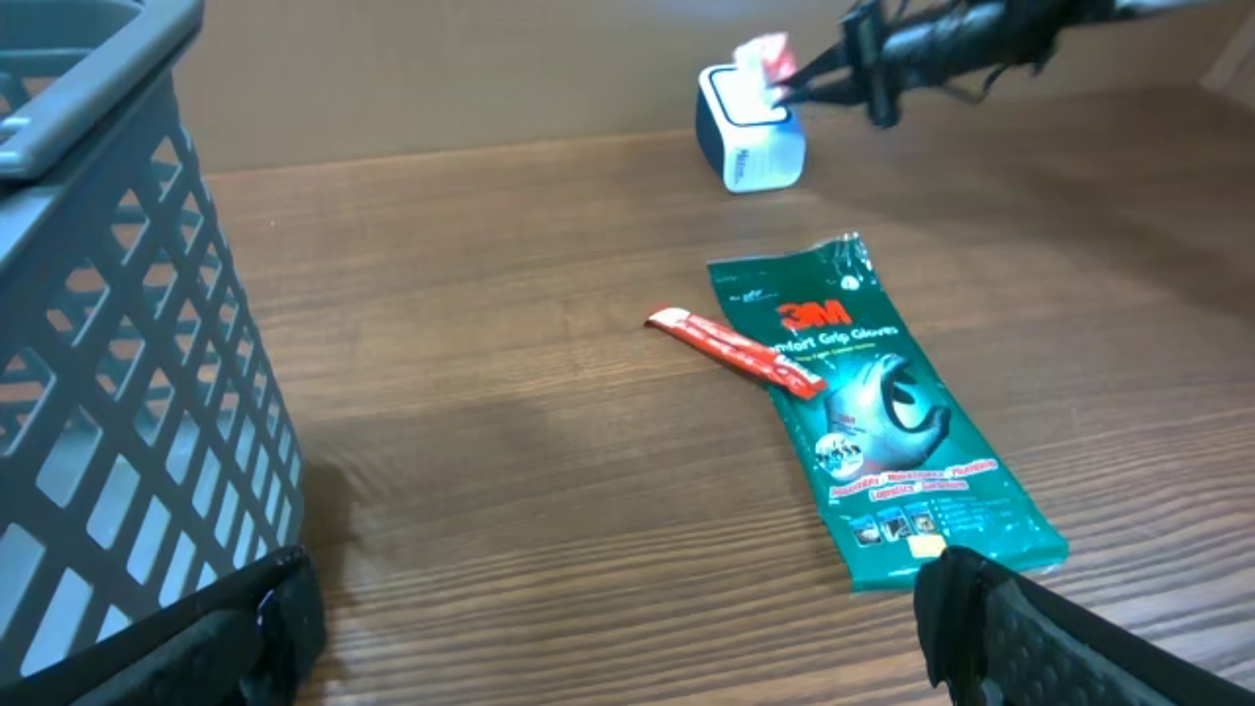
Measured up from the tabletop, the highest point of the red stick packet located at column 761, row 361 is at 2.5 centimeters.
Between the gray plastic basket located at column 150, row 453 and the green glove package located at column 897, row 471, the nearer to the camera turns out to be the gray plastic basket.
